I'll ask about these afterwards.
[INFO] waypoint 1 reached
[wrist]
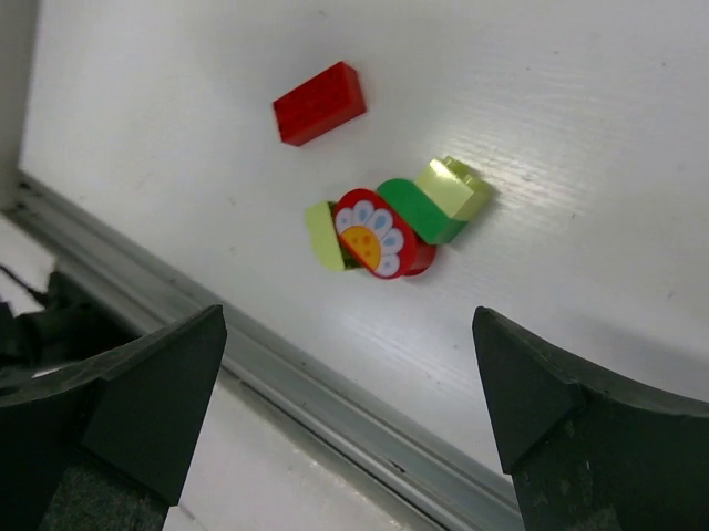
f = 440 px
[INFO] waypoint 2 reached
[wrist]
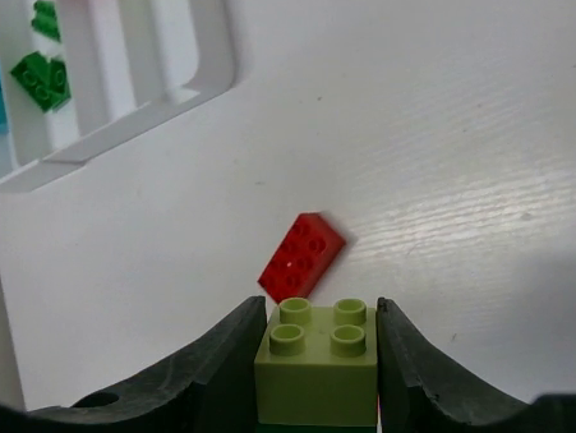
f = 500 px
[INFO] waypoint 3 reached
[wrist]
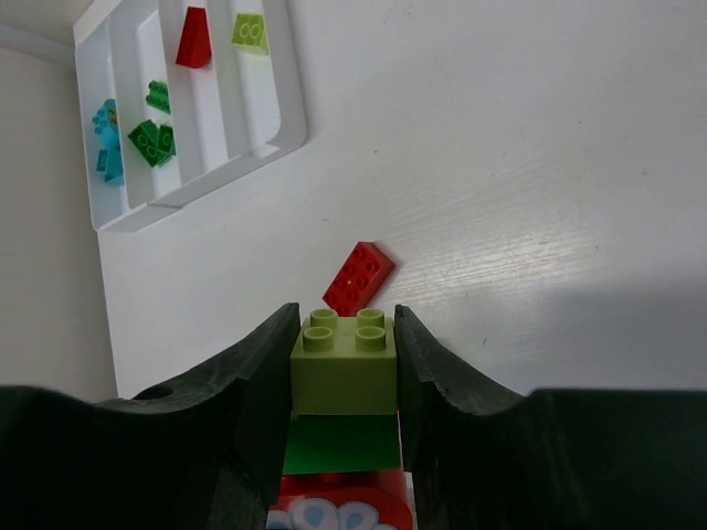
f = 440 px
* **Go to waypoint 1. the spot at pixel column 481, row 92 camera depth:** 0.255 metres
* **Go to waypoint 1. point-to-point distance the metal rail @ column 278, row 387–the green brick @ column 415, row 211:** 0.198 metres
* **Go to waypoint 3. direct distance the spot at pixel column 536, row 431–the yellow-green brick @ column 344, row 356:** 0.095 metres
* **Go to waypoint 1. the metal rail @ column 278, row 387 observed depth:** 0.355 metres
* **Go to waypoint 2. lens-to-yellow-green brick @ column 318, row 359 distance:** 0.124 metres
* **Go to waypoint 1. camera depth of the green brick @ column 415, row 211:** 0.245 metres
